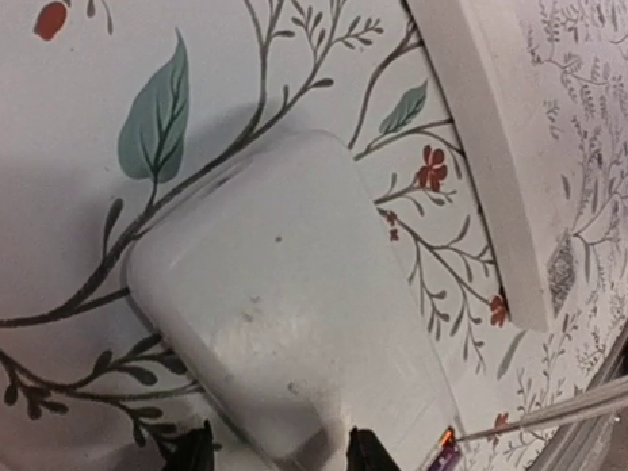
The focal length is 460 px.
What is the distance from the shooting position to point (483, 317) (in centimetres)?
17.1

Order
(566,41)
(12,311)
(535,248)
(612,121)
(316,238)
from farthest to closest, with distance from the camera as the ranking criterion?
(612,121) → (566,41) → (535,248) → (316,238) → (12,311)

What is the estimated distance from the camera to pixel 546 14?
202 mm

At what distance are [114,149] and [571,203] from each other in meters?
0.23

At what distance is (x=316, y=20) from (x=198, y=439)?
102mm

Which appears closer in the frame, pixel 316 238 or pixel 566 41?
pixel 316 238

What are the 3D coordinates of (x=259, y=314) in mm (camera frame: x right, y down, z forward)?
(-10, 15, 85)

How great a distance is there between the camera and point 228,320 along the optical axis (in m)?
0.08

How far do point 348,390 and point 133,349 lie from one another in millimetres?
48

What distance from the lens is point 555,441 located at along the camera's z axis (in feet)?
0.83

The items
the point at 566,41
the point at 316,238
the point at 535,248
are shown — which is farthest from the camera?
the point at 566,41

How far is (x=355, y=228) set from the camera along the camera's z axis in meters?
0.10

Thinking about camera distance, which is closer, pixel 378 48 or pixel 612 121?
pixel 378 48

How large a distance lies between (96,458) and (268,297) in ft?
0.17

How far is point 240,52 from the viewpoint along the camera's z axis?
0.321 ft

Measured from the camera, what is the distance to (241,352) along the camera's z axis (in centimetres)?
8.3

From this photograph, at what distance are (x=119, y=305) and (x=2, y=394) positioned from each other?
0.100 ft

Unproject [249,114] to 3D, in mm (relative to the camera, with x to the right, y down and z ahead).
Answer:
(-14, -27, 101)

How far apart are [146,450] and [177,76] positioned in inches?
3.22

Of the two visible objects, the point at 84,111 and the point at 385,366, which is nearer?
the point at 84,111

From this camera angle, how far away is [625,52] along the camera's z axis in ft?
1.05

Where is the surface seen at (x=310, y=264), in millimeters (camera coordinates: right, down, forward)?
(-1, 6, 92)

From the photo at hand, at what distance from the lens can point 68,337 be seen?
7.9cm
